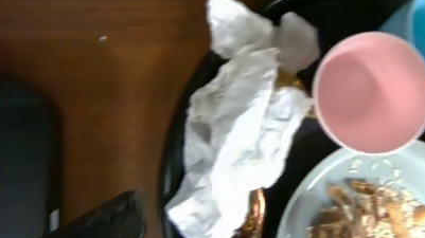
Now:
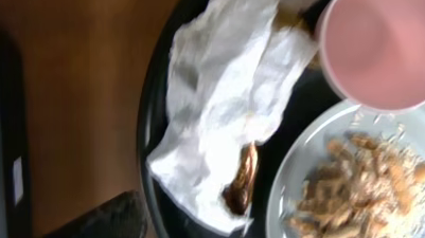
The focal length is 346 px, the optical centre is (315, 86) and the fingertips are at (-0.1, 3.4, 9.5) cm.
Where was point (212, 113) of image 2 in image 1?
[223, 162]
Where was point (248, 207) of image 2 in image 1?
out of view
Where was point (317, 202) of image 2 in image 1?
out of view
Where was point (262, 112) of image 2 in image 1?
[266, 160]
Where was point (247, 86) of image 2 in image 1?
[253, 137]
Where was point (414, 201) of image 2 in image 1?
out of view
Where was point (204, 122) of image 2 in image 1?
[216, 171]
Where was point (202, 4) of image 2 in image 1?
[215, 69]
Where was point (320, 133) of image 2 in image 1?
[321, 180]
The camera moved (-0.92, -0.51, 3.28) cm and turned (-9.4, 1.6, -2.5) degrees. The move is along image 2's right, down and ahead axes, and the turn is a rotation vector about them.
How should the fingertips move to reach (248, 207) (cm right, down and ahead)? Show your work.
Same point in image 1: out of view, so can't triangulate
Depth: about 23.8 cm
Right of the camera = (x - centre x) * depth / focal length = (248 - 315) * 23.8 / 346 = -4.6 cm
Down from the camera = (y - centre y) * depth / focal length = (207 - 86) * 23.8 / 346 = 8.3 cm
Offset = (right, down, depth) - fingertips = (-4.6, 8.3, 23.8) - (-0.1, 3.4, 9.5) = (-4.5, 4.9, 14.3) cm
If I closed now, would that point be between the fingertips? no
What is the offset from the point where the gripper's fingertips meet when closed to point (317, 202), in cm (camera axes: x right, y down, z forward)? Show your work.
Same point in image 1: out of view, so can't triangulate
Depth: about 25.2 cm
Right of the camera = (x - centre x) * depth / focal length = (317 - 315) * 25.2 / 346 = 0.1 cm
Down from the camera = (y - centre y) * depth / focal length = (202 - 86) * 25.2 / 346 = 8.4 cm
Offset = (right, down, depth) - fingertips = (0.1, 8.4, 25.2) - (-0.1, 3.4, 9.5) = (0.2, 5.0, 15.7) cm
If I closed now, would that point be between the fingertips? no
